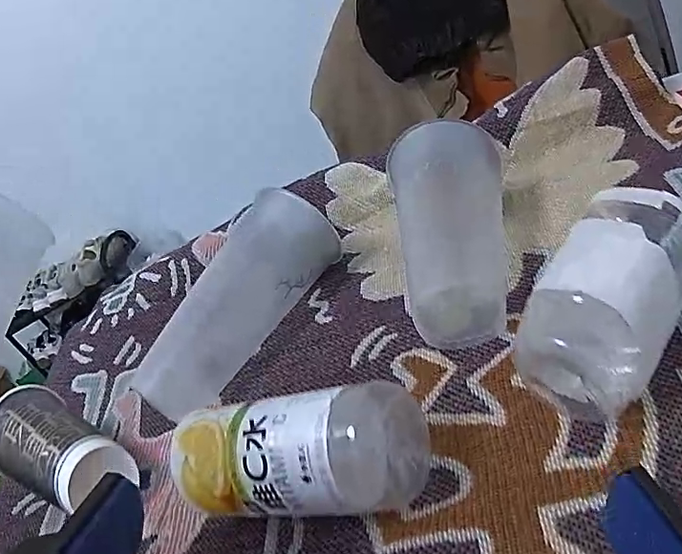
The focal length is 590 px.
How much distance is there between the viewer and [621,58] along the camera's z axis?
44.2 centimetres

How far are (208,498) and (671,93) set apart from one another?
469 millimetres

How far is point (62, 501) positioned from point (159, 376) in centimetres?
11.4

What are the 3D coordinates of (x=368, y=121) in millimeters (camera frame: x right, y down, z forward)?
(48, -283, 1046)

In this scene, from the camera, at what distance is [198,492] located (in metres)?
0.289

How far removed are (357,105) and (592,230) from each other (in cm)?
83.3

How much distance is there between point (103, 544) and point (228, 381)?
0.339m

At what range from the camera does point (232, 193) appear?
191.7 cm

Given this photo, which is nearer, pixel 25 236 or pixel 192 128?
pixel 25 236

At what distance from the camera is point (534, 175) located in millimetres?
443

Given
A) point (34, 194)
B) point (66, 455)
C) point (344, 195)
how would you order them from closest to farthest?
point (66, 455) → point (344, 195) → point (34, 194)

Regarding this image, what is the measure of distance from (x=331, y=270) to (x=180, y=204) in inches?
61.74

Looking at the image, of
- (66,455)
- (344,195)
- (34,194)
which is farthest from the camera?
(34,194)

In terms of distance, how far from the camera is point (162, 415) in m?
0.446

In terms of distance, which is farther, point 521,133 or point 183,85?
point 183,85

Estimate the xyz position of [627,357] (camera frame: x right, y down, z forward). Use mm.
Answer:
(120, 33, 226)

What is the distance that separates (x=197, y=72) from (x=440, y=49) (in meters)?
1.020

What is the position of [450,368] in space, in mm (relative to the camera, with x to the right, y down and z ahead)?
(63, 52, 331)

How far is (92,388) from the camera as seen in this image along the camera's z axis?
53.0cm

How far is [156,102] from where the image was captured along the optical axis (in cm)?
173.7

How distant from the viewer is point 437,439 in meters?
0.295

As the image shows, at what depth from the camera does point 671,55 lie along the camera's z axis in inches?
61.70

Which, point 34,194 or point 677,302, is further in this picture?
point 34,194
